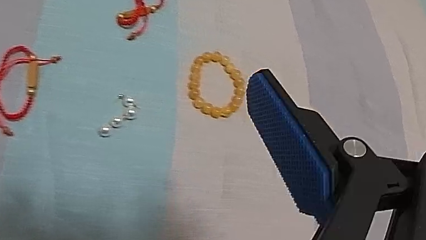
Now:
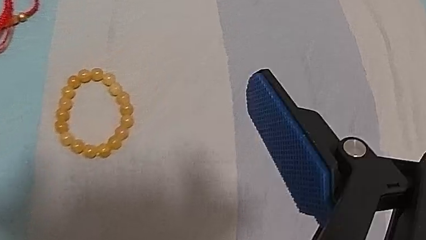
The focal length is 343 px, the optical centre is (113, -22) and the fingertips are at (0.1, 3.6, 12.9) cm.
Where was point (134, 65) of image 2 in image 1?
[240, 52]
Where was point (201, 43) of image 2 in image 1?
[284, 42]
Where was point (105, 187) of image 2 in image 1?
[227, 140]
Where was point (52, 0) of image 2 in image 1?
out of view
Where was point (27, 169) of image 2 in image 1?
[169, 127]
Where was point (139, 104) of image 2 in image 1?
[246, 80]
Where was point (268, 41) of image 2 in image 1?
[328, 46]
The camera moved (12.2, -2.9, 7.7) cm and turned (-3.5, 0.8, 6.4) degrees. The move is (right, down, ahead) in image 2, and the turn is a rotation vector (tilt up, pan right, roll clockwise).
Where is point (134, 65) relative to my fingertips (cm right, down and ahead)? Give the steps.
Same point in image 1: (240, 52)
Lens distortion: too large to triangulate
Depth by eye ≈ 27.2 cm
Right of the camera ≈ 1.7 cm
Down from the camera ≈ 7.1 cm
Offset = (right, down, depth) - fingertips = (1.7, 7.1, 27.2) - (0.1, 3.6, 12.9) = (1.6, 3.5, 14.3) cm
Between the fingers? no
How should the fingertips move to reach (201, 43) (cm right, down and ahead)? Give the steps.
Same point in image 1: (284, 42)
Lens distortion: too large to triangulate
Depth by eye ≈ 28.4 cm
Right of the camera ≈ 7.5 cm
Down from the camera ≈ 5.6 cm
Offset = (right, down, depth) - fingertips = (7.5, 5.6, 28.4) - (0.1, 3.6, 12.9) = (7.4, 2.0, 15.5) cm
Between the fingers? no
